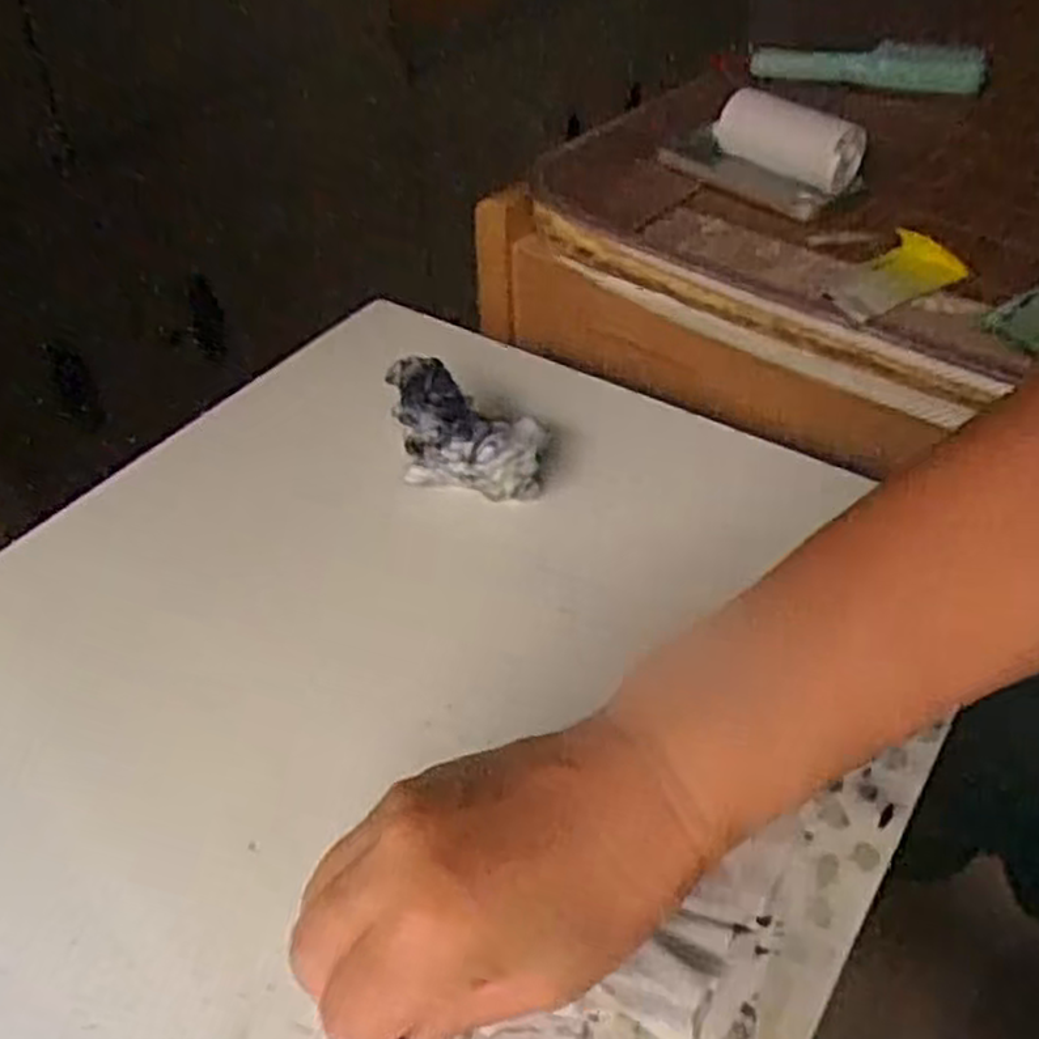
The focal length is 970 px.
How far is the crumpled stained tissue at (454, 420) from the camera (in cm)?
46.0
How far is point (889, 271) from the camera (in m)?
0.583
